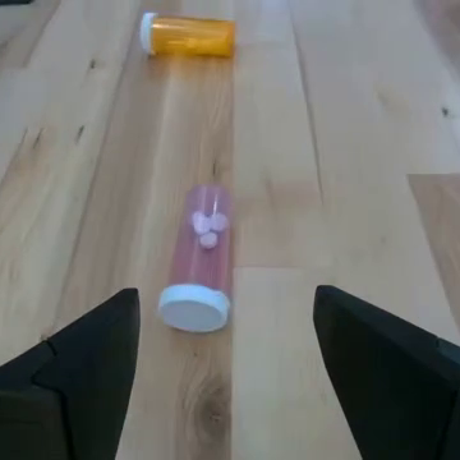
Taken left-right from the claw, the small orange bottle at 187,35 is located 0.5 inches left.
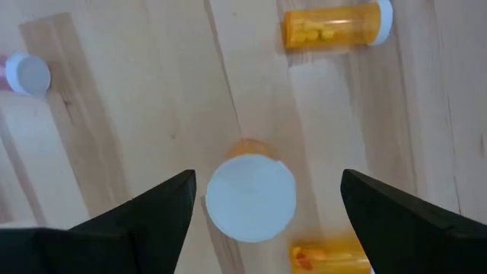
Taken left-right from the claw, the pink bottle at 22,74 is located 6.0 inches left.
